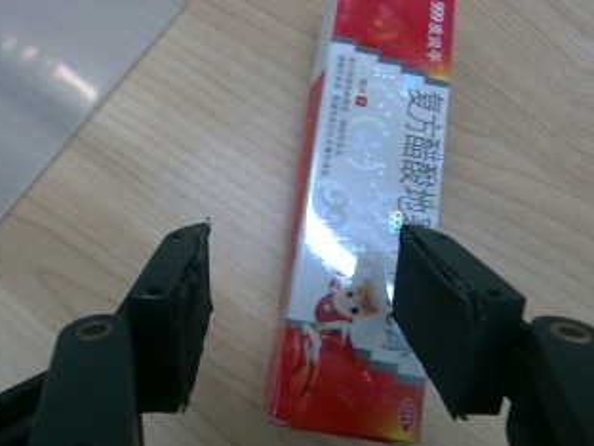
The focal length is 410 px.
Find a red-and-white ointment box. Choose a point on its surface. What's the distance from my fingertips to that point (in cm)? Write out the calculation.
Where the fingertips would meet: pixel (300, 260), depth ≈ 11.2 cm
Red-and-white ointment box: pixel (347, 376), depth ≈ 11.1 cm
Forward = object depth - fingertip depth = 11.1 - 11.2 = -0.1 cm
Right of the fingertips ≈ 1.3 cm
Down from the fingertips ≈ 3.1 cm
Straight-line distance = √(forward² + right² + down²) = √((-0.1)² + 1.3² + 3.1²) = 3.4 cm
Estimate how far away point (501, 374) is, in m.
0.07
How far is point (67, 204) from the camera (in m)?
0.14
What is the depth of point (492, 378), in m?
0.07
